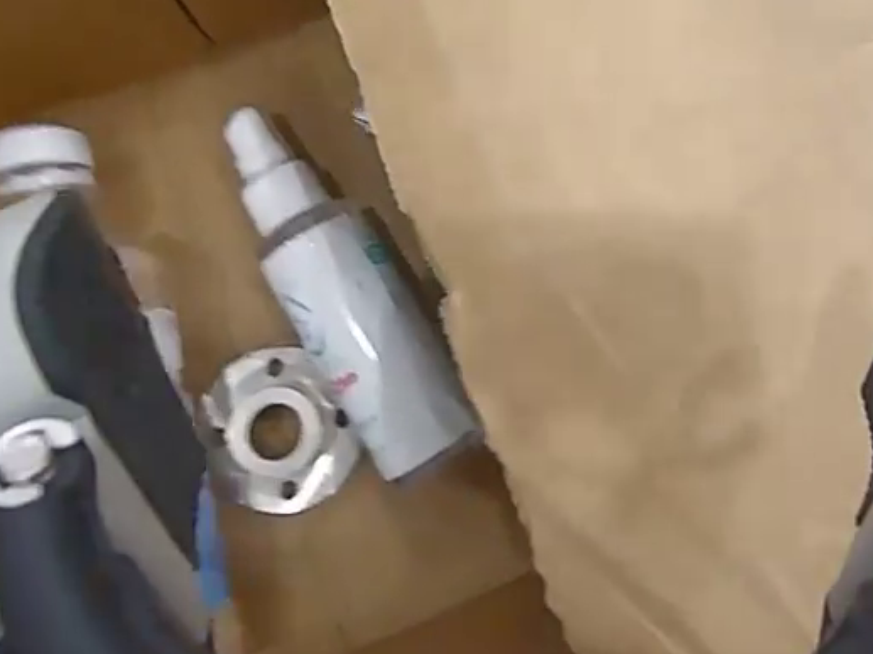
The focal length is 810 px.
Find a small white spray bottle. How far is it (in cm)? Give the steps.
Pixel: (325, 316)
Edges: (233, 114), (440, 453)
Size in pixels = √((440 − 233)² + (453 − 114)²) = 397 px
Real size ≈ 13.6 cm
Distance from the camera = focal length × real size ÷ size in pixels = 810 × 13.6 ÷ 397 = 27.7 cm
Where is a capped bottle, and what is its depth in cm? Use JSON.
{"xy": [39, 154], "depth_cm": 25.1}
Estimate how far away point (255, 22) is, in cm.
29.5
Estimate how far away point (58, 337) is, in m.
0.087
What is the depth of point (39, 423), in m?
0.079
